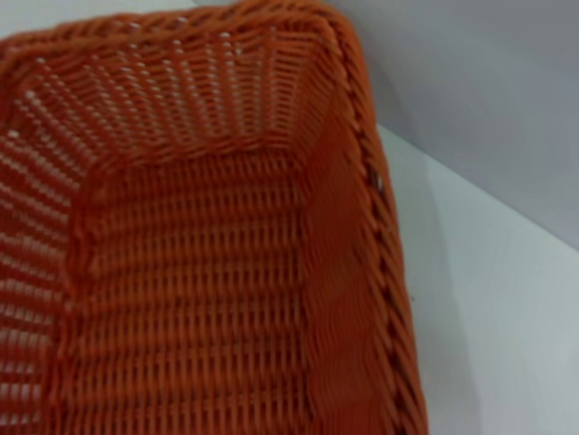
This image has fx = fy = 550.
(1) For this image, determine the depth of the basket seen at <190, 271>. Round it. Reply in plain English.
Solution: Roughly 33 centimetres from the viewpoint.
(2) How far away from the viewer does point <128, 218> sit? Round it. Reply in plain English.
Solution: That's 35 centimetres.
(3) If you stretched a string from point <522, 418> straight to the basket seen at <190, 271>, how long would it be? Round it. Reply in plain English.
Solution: approx 20 centimetres
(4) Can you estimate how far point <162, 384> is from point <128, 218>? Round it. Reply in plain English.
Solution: 11 centimetres
